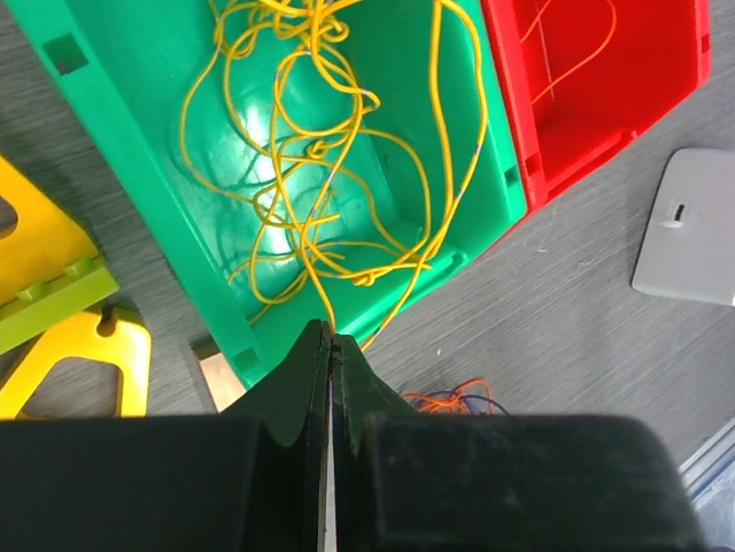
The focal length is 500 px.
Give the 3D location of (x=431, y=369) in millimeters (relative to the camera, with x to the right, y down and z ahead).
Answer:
(37, 56, 298)

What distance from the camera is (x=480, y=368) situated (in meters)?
0.322

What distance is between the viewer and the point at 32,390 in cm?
17.0

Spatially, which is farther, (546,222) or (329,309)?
(546,222)

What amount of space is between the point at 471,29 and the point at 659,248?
0.290 metres

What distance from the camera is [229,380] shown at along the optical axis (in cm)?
21.4

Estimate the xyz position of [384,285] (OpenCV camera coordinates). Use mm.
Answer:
(7, 4, 213)

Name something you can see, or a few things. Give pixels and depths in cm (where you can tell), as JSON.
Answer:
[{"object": "yellow cables", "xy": [335, 173]}, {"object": "green bin", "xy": [117, 104], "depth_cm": 10.7}]

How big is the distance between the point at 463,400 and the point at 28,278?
0.248 metres

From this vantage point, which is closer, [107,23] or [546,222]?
[107,23]

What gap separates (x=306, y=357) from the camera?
11.0 cm

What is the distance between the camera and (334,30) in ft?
0.625

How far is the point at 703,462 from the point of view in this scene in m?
0.562

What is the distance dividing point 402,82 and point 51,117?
126 mm

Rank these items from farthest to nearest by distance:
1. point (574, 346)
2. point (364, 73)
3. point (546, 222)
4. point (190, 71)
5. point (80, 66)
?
point (574, 346), point (546, 222), point (364, 73), point (190, 71), point (80, 66)

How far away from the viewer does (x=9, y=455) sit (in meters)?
0.031

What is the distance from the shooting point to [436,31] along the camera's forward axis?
156mm

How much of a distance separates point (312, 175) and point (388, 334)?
10.1 cm
